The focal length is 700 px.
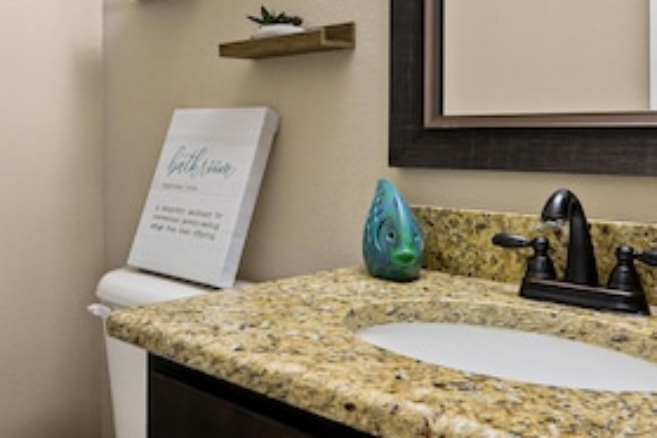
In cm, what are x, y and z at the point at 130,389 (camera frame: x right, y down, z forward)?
(-42, 36, 147)

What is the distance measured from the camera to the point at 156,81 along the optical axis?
1718 millimetres

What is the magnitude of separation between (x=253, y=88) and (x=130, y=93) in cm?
45

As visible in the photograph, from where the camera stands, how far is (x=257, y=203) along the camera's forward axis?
1523mm

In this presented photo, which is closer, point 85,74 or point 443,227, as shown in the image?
point 443,227

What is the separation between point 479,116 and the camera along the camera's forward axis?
1213mm

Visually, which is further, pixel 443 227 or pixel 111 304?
pixel 111 304

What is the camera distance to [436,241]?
124 cm

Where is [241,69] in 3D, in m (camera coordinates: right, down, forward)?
(-0.20, -0.34, 1.54)

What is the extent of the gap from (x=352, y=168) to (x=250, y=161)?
0.74 ft

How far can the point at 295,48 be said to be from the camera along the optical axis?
52.6 inches

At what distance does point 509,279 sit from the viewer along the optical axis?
3.83 feet

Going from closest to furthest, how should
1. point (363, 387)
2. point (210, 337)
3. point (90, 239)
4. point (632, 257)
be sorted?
point (363, 387), point (210, 337), point (632, 257), point (90, 239)

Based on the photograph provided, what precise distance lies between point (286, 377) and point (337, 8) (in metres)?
0.86

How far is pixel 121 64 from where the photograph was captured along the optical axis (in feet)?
5.92

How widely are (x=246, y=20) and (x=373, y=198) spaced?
522 mm

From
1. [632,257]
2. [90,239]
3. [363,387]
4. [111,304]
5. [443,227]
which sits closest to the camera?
[363,387]

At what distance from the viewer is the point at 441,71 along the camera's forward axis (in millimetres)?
1240

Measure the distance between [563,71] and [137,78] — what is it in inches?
42.0

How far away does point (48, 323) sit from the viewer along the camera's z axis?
1.79 meters

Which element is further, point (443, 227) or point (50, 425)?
point (50, 425)

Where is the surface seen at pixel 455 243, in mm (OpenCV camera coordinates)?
(198, 35, 1219)

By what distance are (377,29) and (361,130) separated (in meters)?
0.19
